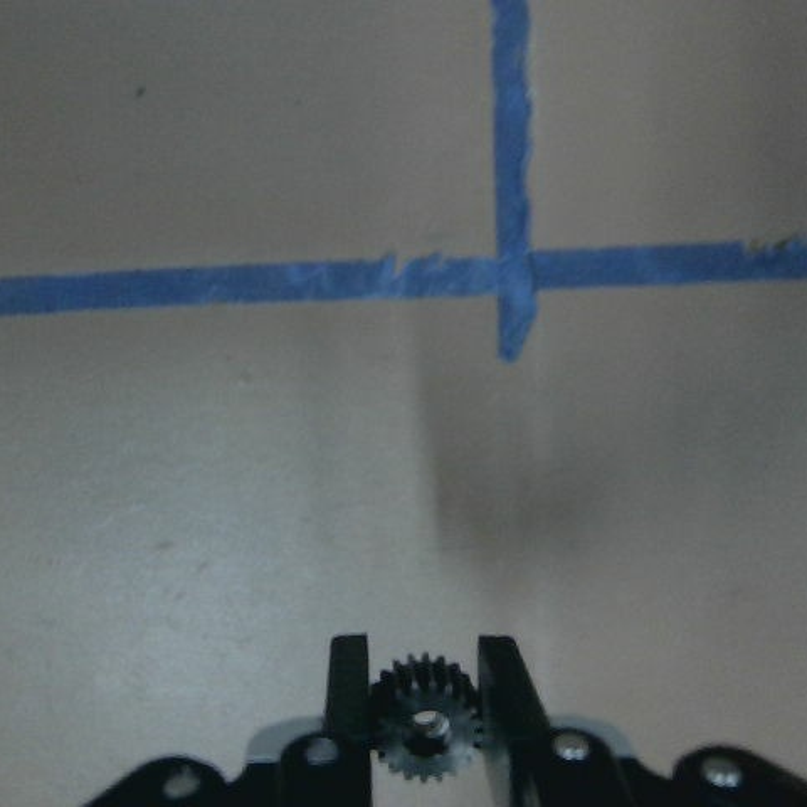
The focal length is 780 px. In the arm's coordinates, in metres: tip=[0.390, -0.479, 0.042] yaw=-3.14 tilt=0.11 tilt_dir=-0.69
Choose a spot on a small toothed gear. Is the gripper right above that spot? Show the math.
Small toothed gear: pixel (426, 722)
Going straight down, the gripper lands at: (425, 614)
Gap right in the picture ≈ 0.001 m
Gap up in the picture ≈ 0.000 m
Picture right, in the arm's axes = (cos(yaw), sin(yaw)) = (cos(-3.14), sin(-3.14)) = (-1.000, -0.002)
Picture up, in the arm's axes = (-sin(yaw), cos(yaw)) = (0.002, -1.000)
Move = gap right * picture right + gap up * picture up = 0.001 * (-1.000, -0.002) + 0.000 * (0.002, -1.000) = (-0.001, 0.000) m
New position = tip + move = (0.390, -0.479) + (-0.001, 0.000) = (0.389, -0.479) m
Distance to move = sqrt((-0.001)^2 + 0.000^2) = 0.001 m
Lined up (within 0.02 m)? 0.001 < 0.02, so yes
